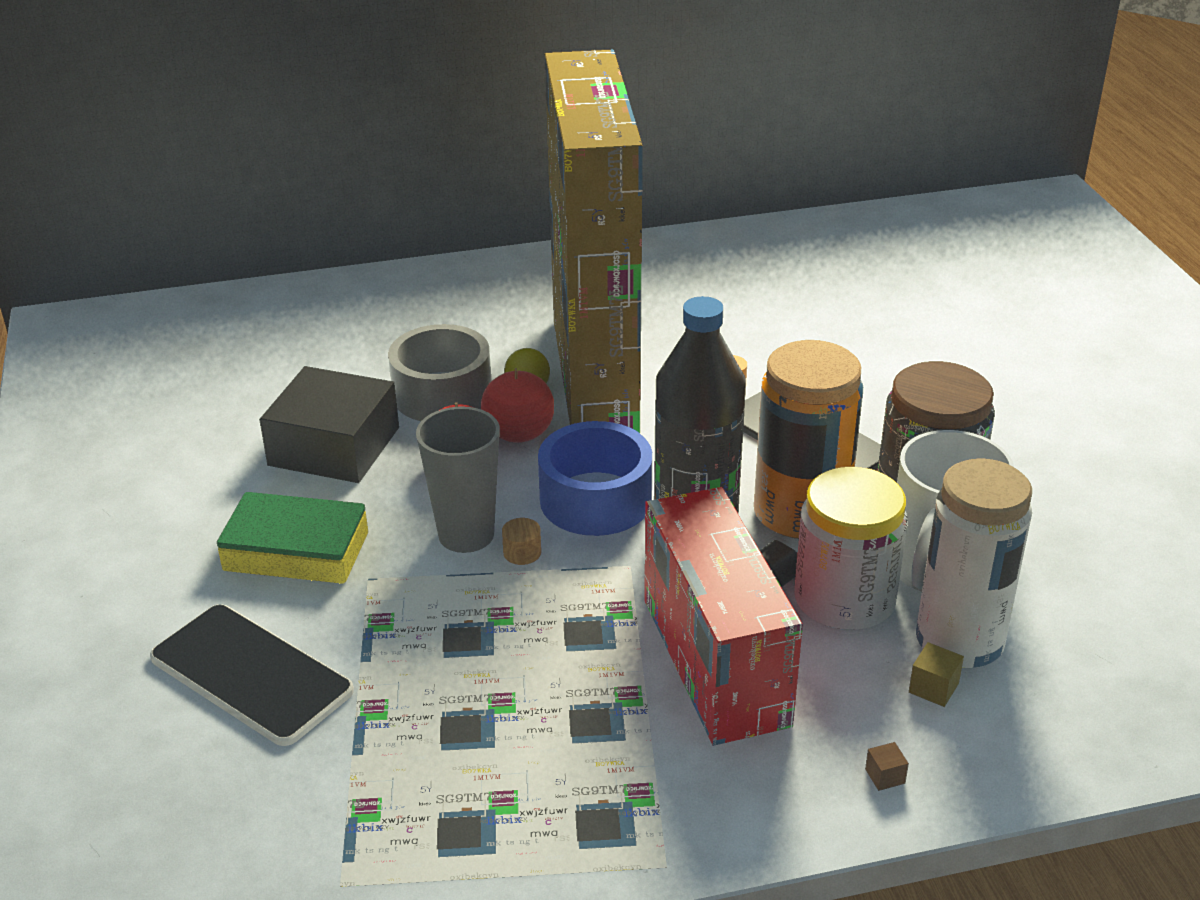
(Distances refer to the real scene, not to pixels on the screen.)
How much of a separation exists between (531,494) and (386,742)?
0.970 ft

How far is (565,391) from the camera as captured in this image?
55.05 inches

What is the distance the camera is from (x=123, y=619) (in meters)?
1.169

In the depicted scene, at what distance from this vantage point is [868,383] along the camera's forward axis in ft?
4.656

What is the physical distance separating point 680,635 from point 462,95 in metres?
0.688

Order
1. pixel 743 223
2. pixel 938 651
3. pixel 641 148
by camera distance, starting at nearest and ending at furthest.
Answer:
pixel 938 651 → pixel 641 148 → pixel 743 223

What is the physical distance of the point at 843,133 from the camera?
5.438 ft

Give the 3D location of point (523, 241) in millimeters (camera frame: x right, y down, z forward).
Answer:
(-83, -227, 1642)

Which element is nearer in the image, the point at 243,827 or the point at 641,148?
the point at 243,827

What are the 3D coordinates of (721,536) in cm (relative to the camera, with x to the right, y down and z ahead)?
(8.7, 6.2, 108.5)

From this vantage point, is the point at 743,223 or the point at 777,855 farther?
the point at 743,223

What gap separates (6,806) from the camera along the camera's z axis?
3.351ft

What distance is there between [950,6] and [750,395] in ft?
1.693

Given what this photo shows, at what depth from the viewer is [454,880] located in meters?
0.969

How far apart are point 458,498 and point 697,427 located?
19.9 centimetres

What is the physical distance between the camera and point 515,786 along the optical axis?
103.1 cm

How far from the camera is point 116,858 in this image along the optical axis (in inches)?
38.80
